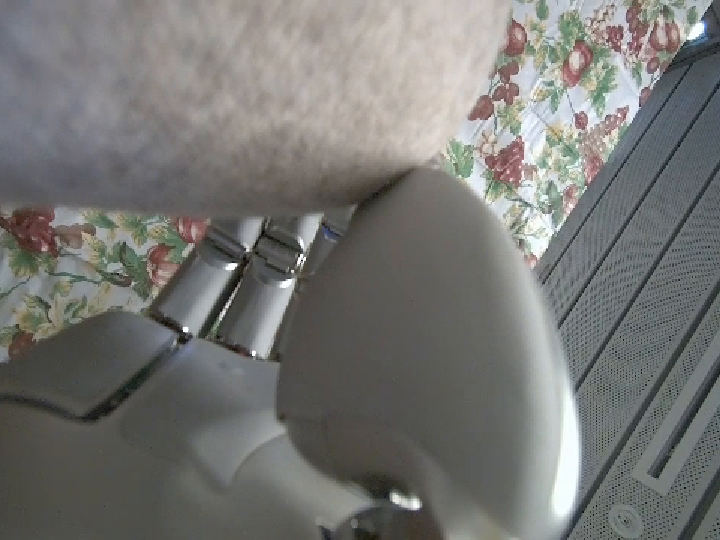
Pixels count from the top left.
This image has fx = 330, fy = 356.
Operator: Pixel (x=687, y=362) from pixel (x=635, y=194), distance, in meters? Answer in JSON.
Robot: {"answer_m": 0.85}
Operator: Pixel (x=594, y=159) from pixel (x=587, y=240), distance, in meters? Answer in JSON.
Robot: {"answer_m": 1.08}
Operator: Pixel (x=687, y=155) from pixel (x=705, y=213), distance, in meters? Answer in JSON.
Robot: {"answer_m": 0.38}
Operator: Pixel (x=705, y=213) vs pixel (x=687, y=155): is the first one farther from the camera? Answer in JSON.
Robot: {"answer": false}
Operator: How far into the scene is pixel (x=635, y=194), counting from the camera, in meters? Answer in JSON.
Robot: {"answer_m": 1.64}
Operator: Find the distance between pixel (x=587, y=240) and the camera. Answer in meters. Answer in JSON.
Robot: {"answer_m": 1.67}
